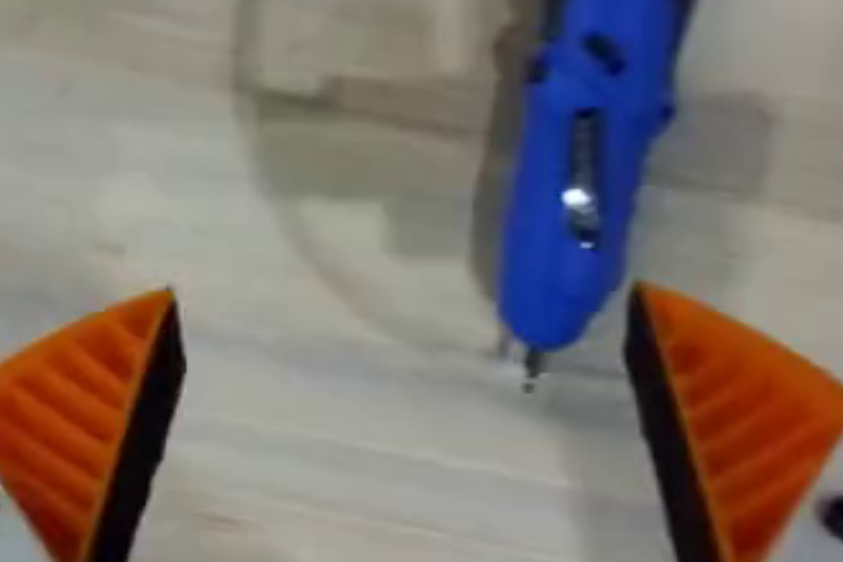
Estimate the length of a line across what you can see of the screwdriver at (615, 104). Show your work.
Real size ≈ 5.2 cm
Opposite edges: (522, 87), (670, 115)
Apparent size = sqrt((670 - 522)^2 + (115 - 87)^2) = 151 px
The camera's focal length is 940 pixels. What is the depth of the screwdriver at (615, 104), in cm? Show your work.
Depth = focal length * real size / apparent size = 940 * 5.2 / 151 = 32.4 cm
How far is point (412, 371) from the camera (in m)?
0.41
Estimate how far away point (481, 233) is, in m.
0.38
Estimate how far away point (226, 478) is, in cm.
42.9
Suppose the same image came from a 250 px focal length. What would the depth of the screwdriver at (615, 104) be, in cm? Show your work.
Depth = focal length * real size / apparent size = 250 * 5.2 / 151 = 8.6 cm
